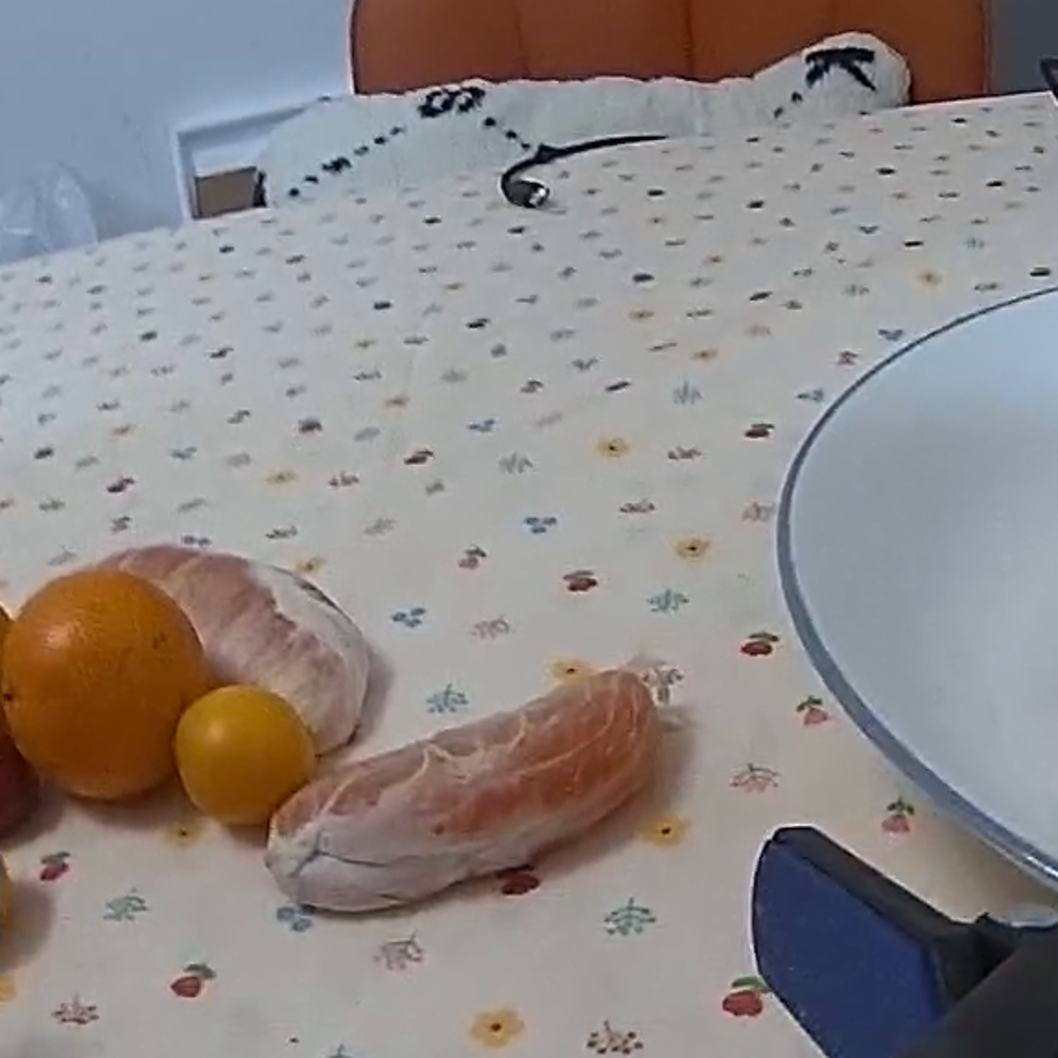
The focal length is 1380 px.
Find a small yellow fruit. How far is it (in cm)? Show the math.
Location: (242, 745)
Edge pixels: (192, 801), (286, 702)
Apparent size = √((286 − 192)² + (801 − 702)²) = 137 px
Physical size ≈ 2.5 cm
Depth = focal length × physical size ÷ apparent size = 1380 × 2.5 ÷ 137 = 25.2 cm
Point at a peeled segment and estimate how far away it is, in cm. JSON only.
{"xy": [273, 629], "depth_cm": 27.6}
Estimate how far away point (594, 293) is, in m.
0.432
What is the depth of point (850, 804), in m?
0.216
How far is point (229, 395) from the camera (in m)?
0.426
